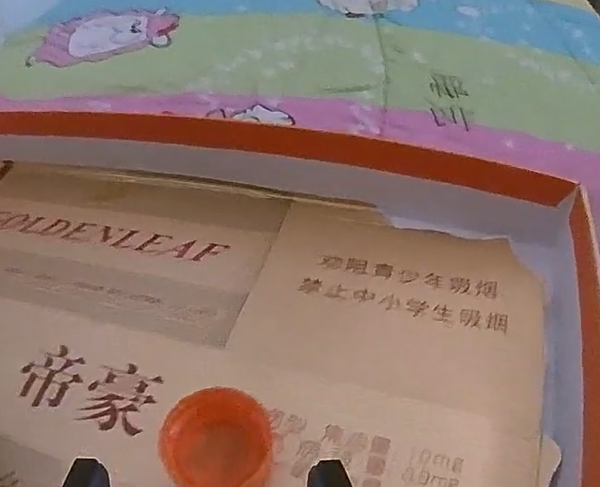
[request] How far from the camera would you say the spot at pixel (126,353) is in centimetres? Return JSON.
[reply] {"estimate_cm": 17.0}
[request] In three-dimensional space, how far apart are the spot at pixel (364,237) and the spot at pixel (18,176) in centimetres? Return JSON.
[reply] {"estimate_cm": 16.8}
[request] Which is farther from the spot the photo was taken from, the spot at pixel (18,176) or the spot at pixel (377,186)? Return JSON.
[reply] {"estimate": "spot at pixel (18,176)"}
[request] Does the spot at pixel (451,324) or the spot at pixel (364,237) sit farther from the camera? Return JSON.
[reply] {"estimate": "spot at pixel (364,237)"}
[request] How far from the camera would you say the spot at pixel (481,187) is in centimetres? Return JSON.
[reply] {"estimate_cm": 20.5}
[request] Depth of the spot at pixel (377,392) from the viewer in centimetres? Return JSON.
[reply] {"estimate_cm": 16.3}
[request] Please estimate how far the spot at pixel (481,187) lies from the spot at pixel (126,353). Measure in centimetres. Return JSON.
[reply] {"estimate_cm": 14.0}
